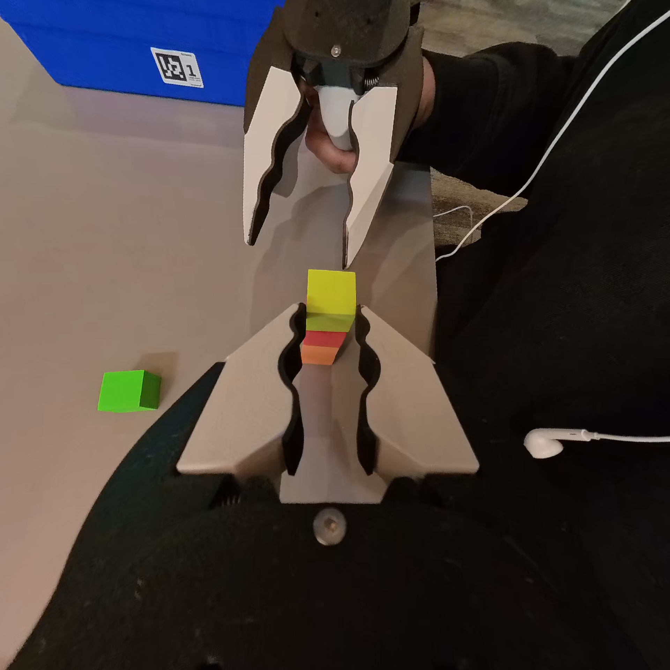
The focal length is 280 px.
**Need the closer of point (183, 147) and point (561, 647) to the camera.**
point (561, 647)

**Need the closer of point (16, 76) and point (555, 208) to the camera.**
point (555, 208)

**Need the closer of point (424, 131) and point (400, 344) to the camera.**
point (400, 344)

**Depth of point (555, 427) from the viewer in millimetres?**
150

